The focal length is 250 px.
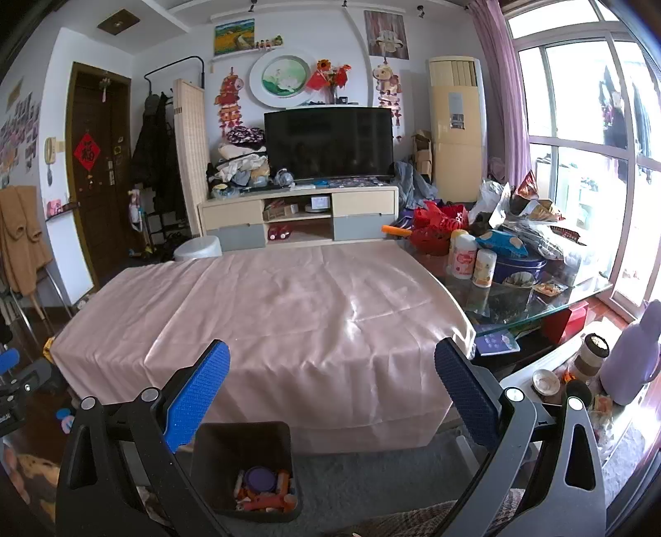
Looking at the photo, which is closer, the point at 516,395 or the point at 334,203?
the point at 516,395

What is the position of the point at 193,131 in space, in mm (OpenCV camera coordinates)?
(-1037, -1076, 1523)

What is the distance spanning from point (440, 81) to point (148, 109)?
2.564 meters

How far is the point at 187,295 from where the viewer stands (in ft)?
1.852

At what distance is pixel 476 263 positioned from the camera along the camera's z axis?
1.763ft

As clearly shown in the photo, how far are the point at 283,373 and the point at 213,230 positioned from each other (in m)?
1.654

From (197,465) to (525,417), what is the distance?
514 millimetres

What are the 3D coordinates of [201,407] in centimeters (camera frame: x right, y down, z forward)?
(-5.2, 5.5, 8.3)

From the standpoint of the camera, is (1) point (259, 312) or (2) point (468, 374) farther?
(1) point (259, 312)

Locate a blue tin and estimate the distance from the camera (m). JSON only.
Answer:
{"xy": [523, 267], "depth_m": 0.488}

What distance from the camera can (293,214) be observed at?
186.1 centimetres

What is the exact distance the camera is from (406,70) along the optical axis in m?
1.749

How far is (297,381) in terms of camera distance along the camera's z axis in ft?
1.208

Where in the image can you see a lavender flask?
(632, 359)

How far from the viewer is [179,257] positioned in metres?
1.359

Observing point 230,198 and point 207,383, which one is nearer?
point 207,383

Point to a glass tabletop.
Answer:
[517,306]

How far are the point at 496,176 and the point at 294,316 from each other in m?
2.093

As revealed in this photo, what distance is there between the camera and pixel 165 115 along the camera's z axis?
1663 millimetres

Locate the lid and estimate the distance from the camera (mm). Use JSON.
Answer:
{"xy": [259, 479], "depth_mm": 432}

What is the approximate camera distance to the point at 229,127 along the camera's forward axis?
6.160 ft

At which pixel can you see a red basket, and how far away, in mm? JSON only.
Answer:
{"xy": [434, 231], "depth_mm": 654}

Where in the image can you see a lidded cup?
(589, 355)
